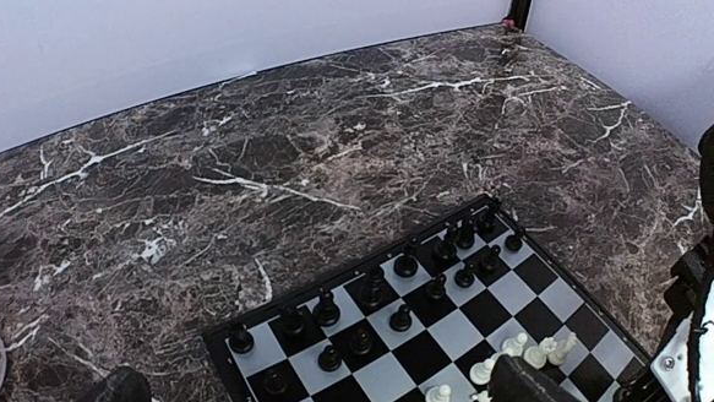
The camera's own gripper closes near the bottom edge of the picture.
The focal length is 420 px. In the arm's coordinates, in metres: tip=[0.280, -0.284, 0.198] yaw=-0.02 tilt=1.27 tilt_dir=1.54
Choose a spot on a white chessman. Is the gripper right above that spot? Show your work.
White chessman: at (557, 356)
Where the gripper would land: below the picture
Error right in the picture ≈ 0.177 m
Error up in the picture ≈ 0.064 m
Picture right, in the arm's axes = (cos(yaw), sin(yaw)) = (cos(-0.02), sin(-0.02)) = (1.000, -0.020)
Picture up, in the arm's axes = (-sin(yaw), cos(yaw)) = (0.020, 1.000)
Move = error right × picture right + error up × picture up = 0.177 × (1.000, -0.020) + 0.064 × (0.020, 1.000) = (0.178, 0.060) m
Goal = tip + move = (0.280, -0.284) + (0.178, 0.060) = (0.458, -0.224) m
Length of the move = √(0.178² + 0.060²) = 0.188 m
Lined up (within 0.02 m)? 0.188 ≥ 0.02, so no
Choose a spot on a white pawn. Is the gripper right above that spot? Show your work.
White pawn: at (437, 396)
Where the gripper would land: below the picture
Error right in the picture ≈ 0.077 m
Error up in the picture ≈ 0.045 m
Picture right, in the arm's axes = (cos(yaw), sin(yaw)) = (cos(-0.02), sin(-0.02)) = (1.000, -0.020)
Picture up, in the arm's axes = (-sin(yaw), cos(yaw)) = (0.020, 1.000)
Move = error right × picture right + error up × picture up = 0.077 × (1.000, -0.020) + 0.045 × (0.020, 1.000) = (0.078, 0.043) m
Goal = tip + move = (0.280, -0.284) + (0.078, 0.043) = (0.358, -0.241) m
Length of the move = √(0.078² + 0.043²) = 0.089 m
Lined up (within 0.02 m)? 0.089 ≥ 0.02, so no
